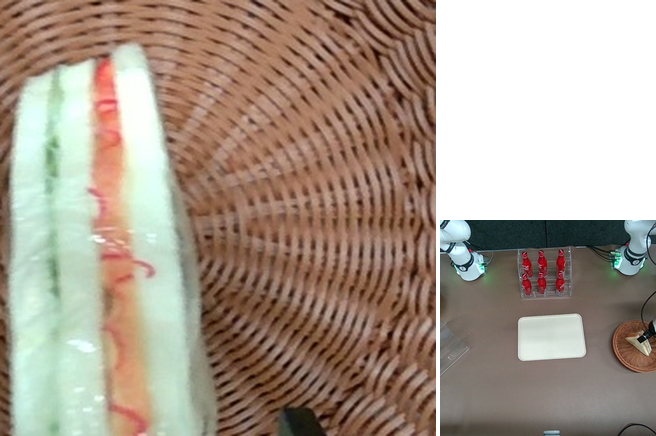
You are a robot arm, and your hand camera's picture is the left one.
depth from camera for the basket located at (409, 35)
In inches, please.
The depth is 9.7 inches.
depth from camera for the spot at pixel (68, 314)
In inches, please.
The depth is 7.1 inches.
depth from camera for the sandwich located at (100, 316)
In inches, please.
The depth is 7.1 inches.
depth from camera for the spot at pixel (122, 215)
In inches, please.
The depth is 7.7 inches.
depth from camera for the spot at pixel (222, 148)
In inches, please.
The depth is 10.4 inches.
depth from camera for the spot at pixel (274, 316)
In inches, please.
The depth is 10.8 inches.
